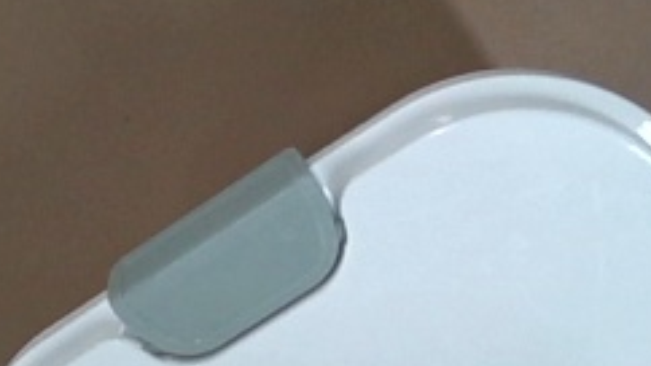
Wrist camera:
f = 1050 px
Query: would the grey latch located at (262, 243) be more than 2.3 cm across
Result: Yes
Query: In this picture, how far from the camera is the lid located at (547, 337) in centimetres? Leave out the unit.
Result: 27.9
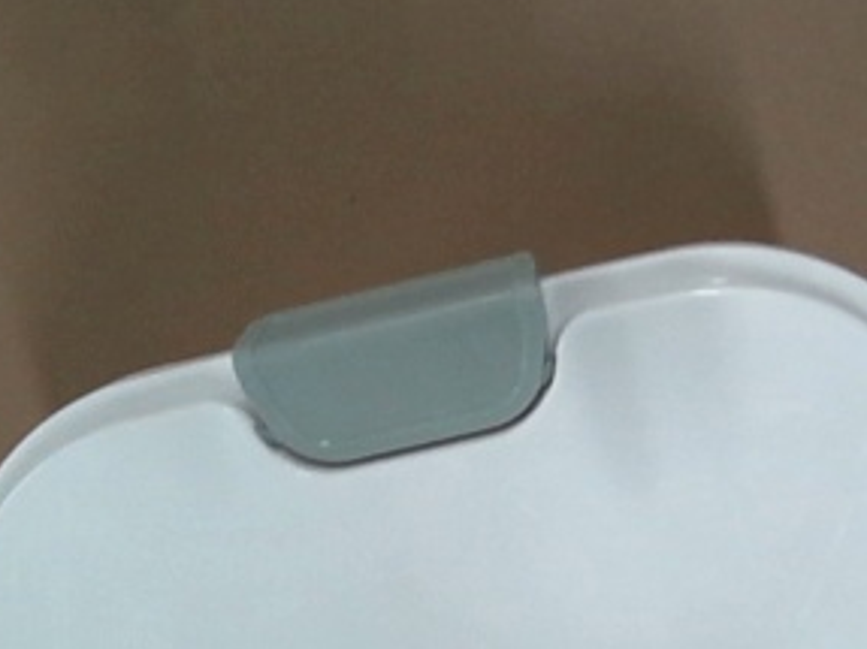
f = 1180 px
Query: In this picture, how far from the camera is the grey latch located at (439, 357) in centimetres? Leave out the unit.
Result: 23.6
